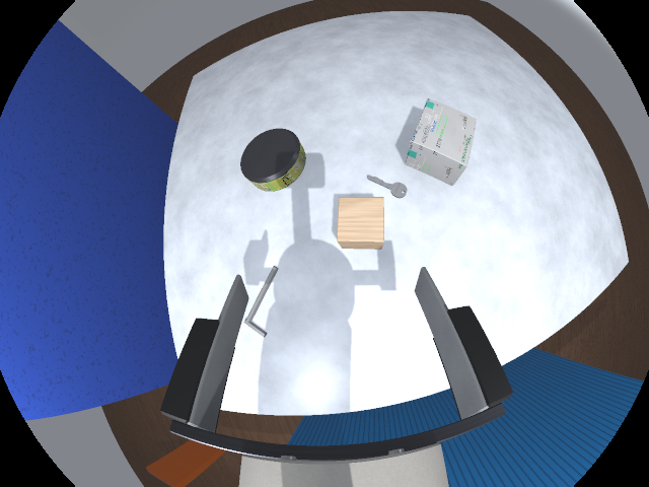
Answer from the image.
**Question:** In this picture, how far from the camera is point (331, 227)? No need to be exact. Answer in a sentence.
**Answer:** From the viewpoint of this photo, point (331, 227) is 10 inches away.

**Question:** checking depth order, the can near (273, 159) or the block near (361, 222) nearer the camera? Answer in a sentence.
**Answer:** Measured from the camera, the closer of the can near (273, 159) and the block near (361, 222) is the block.

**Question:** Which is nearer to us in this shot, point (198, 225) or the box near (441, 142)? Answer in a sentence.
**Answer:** Between point (198, 225) and the box near (441, 142), the lens is nearest to the box near (441, 142).

